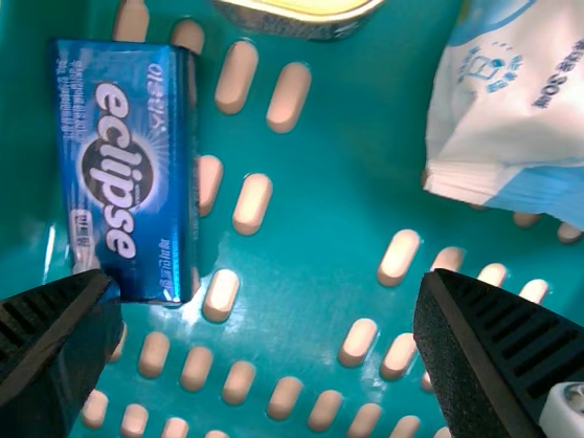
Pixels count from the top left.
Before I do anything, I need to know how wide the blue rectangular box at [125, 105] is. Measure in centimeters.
~4.0 centimeters

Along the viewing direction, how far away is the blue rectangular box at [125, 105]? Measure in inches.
~4.6 inches

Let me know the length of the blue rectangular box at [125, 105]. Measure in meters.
~0.077 meters

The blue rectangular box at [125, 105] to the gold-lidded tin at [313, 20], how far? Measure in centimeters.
~6.4 centimeters

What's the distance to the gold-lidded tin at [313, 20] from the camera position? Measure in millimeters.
~80 millimeters

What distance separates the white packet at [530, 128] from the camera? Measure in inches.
~3.6 inches

